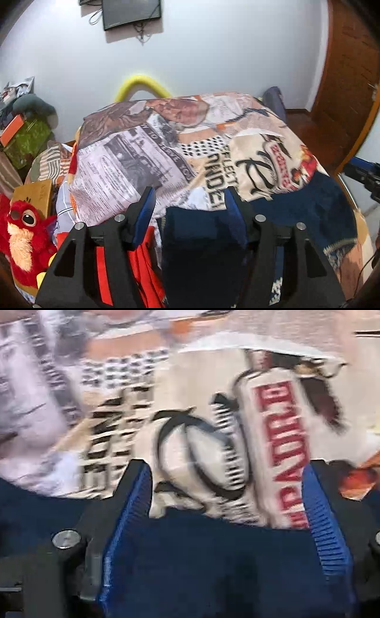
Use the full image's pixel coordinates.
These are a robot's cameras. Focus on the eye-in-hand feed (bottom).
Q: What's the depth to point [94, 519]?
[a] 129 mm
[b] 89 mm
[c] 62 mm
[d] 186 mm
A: [b]
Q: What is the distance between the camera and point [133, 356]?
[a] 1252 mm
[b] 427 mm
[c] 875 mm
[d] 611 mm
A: [b]
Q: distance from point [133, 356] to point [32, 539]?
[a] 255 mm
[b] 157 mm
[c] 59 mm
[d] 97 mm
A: [a]
